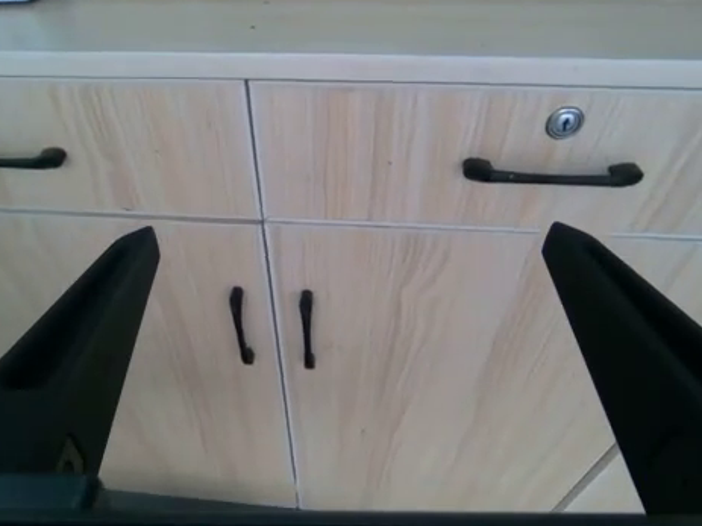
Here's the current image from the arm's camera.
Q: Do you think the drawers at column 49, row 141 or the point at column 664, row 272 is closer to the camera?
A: drawers at column 49, row 141
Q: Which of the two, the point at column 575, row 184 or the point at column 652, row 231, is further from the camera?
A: point at column 652, row 231
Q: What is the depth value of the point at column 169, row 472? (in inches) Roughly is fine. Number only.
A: 36
